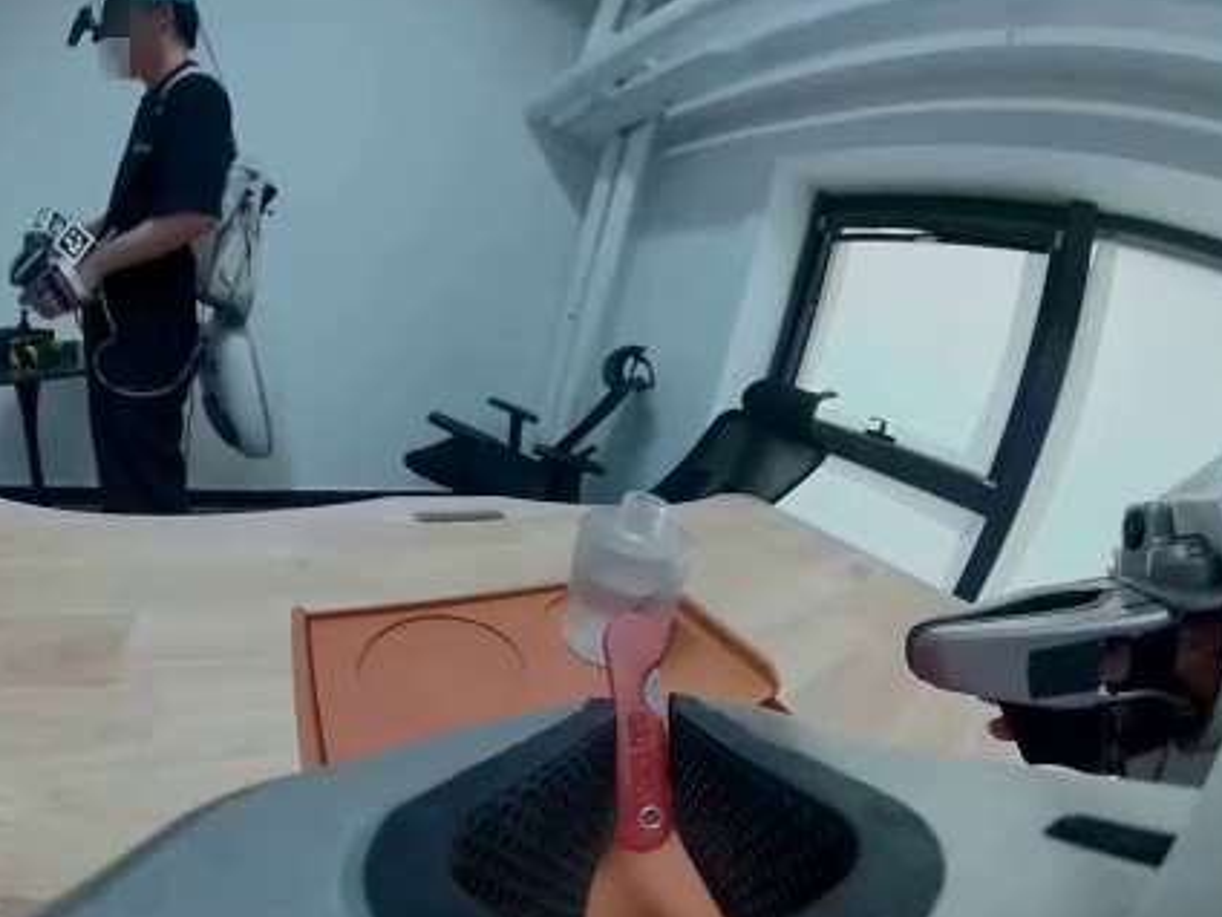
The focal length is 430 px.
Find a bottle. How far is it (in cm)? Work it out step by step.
Location: (629, 549)
Opposite edges: (571, 568), (681, 590)
Size in pixels = sqrt((681 - 571)^2 + (590 - 568)^2) = 112 px
True size: about 5.8 cm
Depth = focal length * true size / size in pixels = 430 * 5.8 / 112 = 22.3 cm
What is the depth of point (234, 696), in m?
0.197
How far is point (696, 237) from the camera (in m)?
1.533
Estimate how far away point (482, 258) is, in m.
1.769
